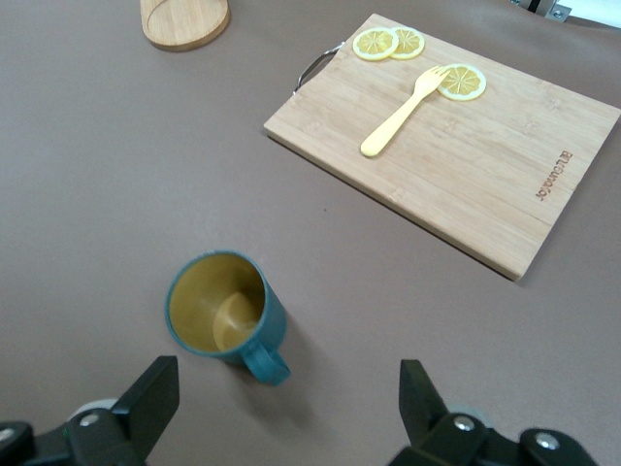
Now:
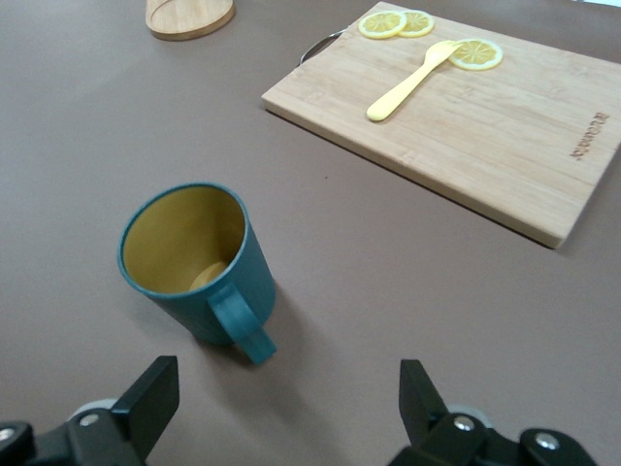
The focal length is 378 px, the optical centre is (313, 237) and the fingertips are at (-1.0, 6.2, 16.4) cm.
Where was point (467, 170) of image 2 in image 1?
[447, 209]
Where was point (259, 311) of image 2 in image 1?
[274, 342]
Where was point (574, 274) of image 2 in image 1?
[528, 304]
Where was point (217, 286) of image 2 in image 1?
[248, 344]
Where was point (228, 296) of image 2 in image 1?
[255, 350]
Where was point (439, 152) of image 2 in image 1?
[423, 190]
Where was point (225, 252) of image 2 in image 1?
[241, 285]
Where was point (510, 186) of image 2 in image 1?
[482, 226]
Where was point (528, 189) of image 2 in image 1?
[497, 229]
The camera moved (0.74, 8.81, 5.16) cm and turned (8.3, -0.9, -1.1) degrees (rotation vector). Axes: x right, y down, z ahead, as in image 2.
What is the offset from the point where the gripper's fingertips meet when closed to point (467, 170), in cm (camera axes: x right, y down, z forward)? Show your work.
In image 1: (447, 209)
Lens distortion: small
With the camera's turn undone = (447, 209) rotated by (-8.3, 0.9, 1.1) degrees = (454, 267)
Shift in y = 267 − 170 = 97 px
Pixels from centre = 267 − 237 = 30 px
Depth = (focal length × move down − pixels from centre × move ahead) ÷ shift = (378 × 8.81 − 30 × 5.16) ÷ 97 = (3330.18 − 154.8) ÷ 97 = 3175.38 ÷ 97 = 32.7 cm
Right of the camera = (x − centre x) × depth ÷ focal length = (467 − 313) × 32.7 ÷ 378 = 13.3 cm
Down from the camera = (y − centre y) × depth ÷ focal length = (170 − 237) × 32.7 ÷ 378 = -5.8 cm
From the fingertips = (right, down, depth) − fingertips = (13.3, -5.8, 32.7) − (-1.0, 6.2, 16.4) = (14.3, -12.0, 16.3) cm
Would the fingertips close on that exact spot? no
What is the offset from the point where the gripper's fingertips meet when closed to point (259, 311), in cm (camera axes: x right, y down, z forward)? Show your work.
In image 1: (274, 342)
Lens distortion: small
With the camera's turn undone = (274, 342) rotated by (-8.3, 0.9, 1.1) degrees = (275, 403)
Shift in y = 403 − 311 = 92 px
Pixels from centre = 403 − 237 = 166 px
Depth = (focal length × move down − pixels from centre × move ahead) ÷ shift = (378 × 8.81 − 166 × 5.16) ÷ 92 = (3330.18 − 856.56) ÷ 92 = 2473.62 ÷ 92 = 26.9 cm
Right of the camera = (x − centre x) × depth ÷ focal length = (259 − 313) × 26.9 ÷ 378 = -3.8 cm
Down from the camera = (y − centre y) × depth ÷ focal length = (311 − 237) × 26.9 ÷ 378 = 5.3 cm
From the fingertips = (right, down, depth) − fingertips = (-3.8, 5.3, 26.9) − (-1.0, 6.2, 16.4) = (-2.8, -0.9, 10.5) cm
Would the fingertips close on that exact spot? no
